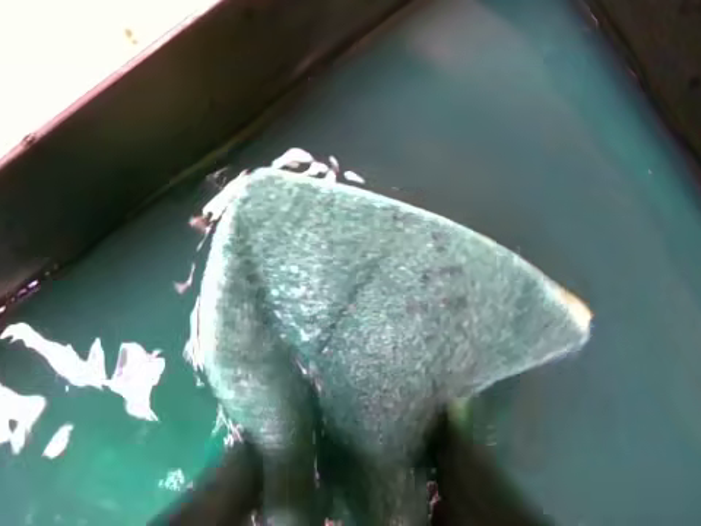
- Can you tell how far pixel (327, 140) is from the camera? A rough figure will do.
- 0.11 m
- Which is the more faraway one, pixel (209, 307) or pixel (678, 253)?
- pixel (678, 253)
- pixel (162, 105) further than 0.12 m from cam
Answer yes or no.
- no
